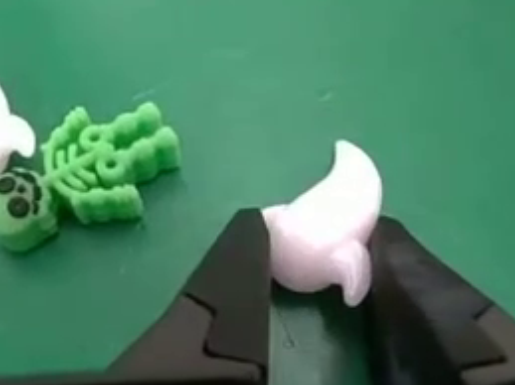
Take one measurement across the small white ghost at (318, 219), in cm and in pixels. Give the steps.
Real span ≈ 1.8 cm
Edge pixels: (261, 211), (375, 227)
Apparent span = √((375 − 261)² + (227 − 211)²) = 115 px
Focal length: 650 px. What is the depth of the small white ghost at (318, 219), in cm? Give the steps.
Depth = focal length × real span ÷ apparent span = 650 × 1.8 ÷ 115 = 10.2 cm
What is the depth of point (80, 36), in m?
0.129
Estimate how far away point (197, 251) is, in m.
0.108
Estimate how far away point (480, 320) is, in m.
0.071
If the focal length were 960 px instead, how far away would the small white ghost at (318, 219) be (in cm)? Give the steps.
Depth = focal length × real span ÷ apparent span = 960 × 1.8 ÷ 115 = 15.0 cm
